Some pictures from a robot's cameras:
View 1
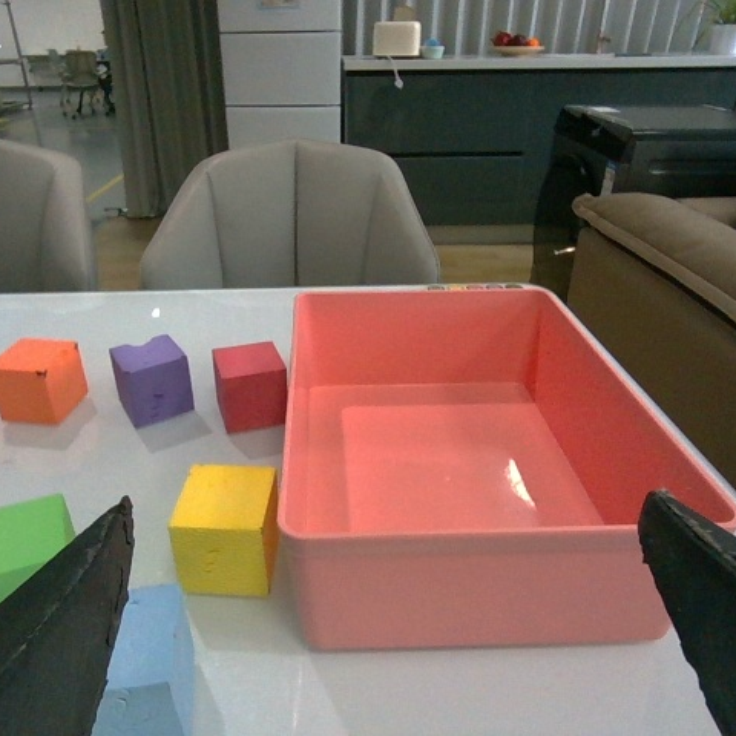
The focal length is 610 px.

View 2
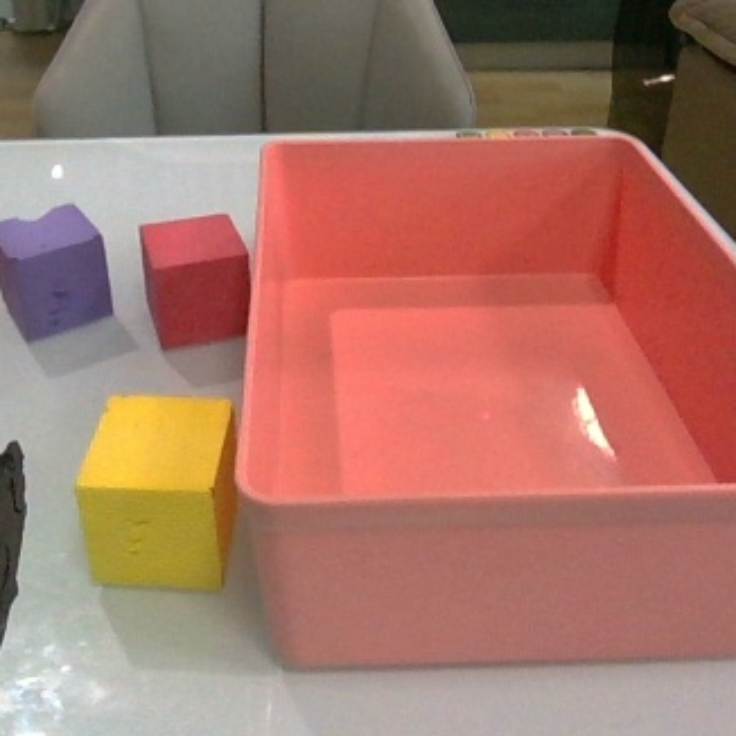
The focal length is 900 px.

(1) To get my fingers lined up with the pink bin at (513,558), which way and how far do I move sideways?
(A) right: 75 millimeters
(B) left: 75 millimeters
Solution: A
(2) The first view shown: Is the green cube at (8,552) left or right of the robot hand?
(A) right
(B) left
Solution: B
